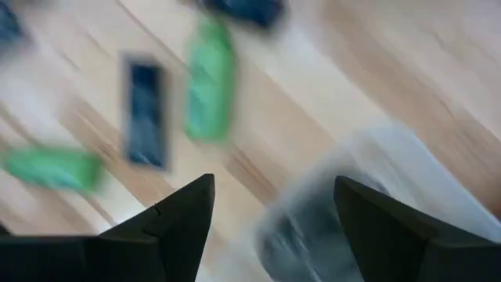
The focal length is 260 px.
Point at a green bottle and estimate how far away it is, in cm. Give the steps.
Position in the image: (211, 82)
Opposite edges: (189, 76), (233, 80)
Apparent span = sqrt((233 - 189)^2 + (80 - 76)^2) = 44 px
Real span ≈ 3.6 cm
Depth = focal length * real span / apparent span = 260 * 3.6 / 44 = 21.3 cm
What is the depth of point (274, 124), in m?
0.228
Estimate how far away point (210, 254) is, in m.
0.254
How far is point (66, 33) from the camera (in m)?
0.246
